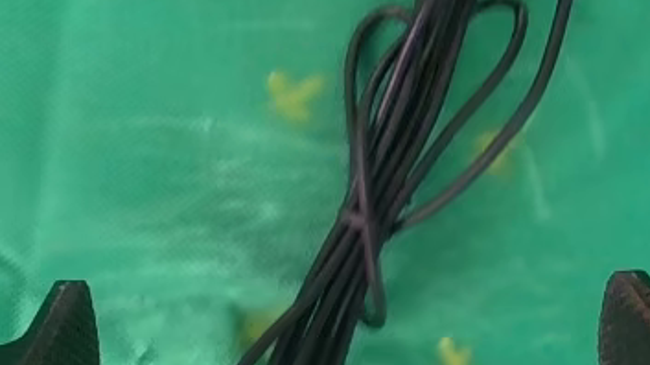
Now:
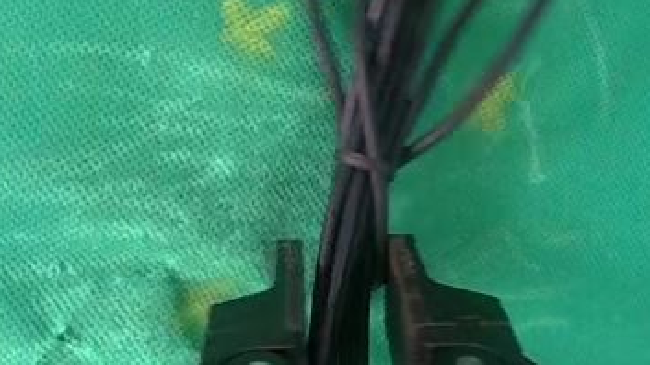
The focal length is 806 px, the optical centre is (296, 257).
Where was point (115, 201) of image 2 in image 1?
[184, 245]
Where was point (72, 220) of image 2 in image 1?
[150, 261]
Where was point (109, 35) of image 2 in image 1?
[178, 110]
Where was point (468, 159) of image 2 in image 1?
[480, 199]
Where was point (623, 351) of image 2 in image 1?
hidden
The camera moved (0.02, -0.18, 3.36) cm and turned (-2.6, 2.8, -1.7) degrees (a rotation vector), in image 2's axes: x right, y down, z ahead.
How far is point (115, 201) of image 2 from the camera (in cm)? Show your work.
Match in image 1: (184, 245)
Lens distortion: small
Corrected for the turn = (184, 245) rotated by (2.6, -2.8, 1.7) degrees = (144, 204)
Shift in x = 144 - 115 = 29 px
Pixels from centre = 144 - 296 = -152 px
Depth = (focal length · move right - pixels from centre · move ahead) / shift = (806 · 0.02 - (-152) · 3.36) / 29 = (16.12 - (-510.72)) / 29 = 526.84 / 29 = 18.2 cm
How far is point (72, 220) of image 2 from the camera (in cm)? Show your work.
Match in image 1: (150, 261)
Lens distortion: small
Corrected for the turn = (150, 261) rotated by (2.6, -2.8, 1.7) degrees = (109, 219)
Shift in x = 109 - 72 = 37 px
Pixels from centre = 109 - 296 = -187 px
Depth = (focal length · move right - pixels from centre · move ahead) / shift = (806 · 0.02 - (-187) · 3.36) / 37 = (16.12 - (-628.32)) / 37 = 644.44 / 37 = 17.4 cm
